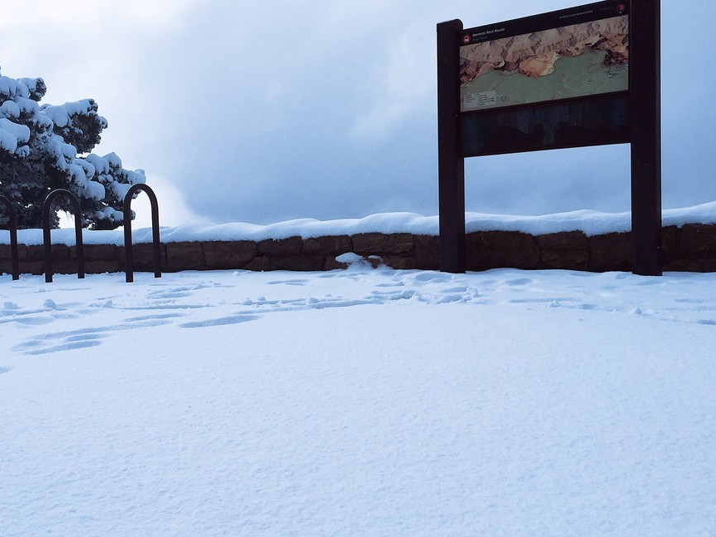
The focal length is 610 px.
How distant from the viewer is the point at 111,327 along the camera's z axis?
2774 mm

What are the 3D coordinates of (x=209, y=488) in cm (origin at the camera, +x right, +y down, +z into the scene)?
(-26, 39, 107)

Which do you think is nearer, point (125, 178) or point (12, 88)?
point (12, 88)

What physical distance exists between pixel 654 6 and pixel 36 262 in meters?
6.85

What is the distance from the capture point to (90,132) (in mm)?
12750

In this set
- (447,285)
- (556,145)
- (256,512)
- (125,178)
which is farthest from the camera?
(125,178)

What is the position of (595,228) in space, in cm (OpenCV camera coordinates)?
(195, -33, 510)

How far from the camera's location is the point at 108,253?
6954 mm

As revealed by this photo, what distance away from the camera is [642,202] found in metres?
4.76

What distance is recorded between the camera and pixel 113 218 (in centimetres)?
1198

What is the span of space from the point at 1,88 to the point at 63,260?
5151mm

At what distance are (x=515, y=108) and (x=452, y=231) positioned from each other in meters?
1.14

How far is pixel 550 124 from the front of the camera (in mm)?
5028

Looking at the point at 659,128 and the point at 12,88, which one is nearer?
the point at 659,128

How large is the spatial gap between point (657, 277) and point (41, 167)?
10001 mm

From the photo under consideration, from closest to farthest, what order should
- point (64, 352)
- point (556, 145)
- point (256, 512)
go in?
point (256, 512) → point (64, 352) → point (556, 145)

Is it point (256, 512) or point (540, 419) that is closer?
point (256, 512)

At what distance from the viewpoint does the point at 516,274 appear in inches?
189

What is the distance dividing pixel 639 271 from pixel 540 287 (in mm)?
1183

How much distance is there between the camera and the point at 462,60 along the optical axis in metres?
5.37

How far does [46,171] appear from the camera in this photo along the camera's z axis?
10.4 meters

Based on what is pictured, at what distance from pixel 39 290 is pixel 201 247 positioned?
1870 millimetres

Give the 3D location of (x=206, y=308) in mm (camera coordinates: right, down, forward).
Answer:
(-846, 225, 3361)
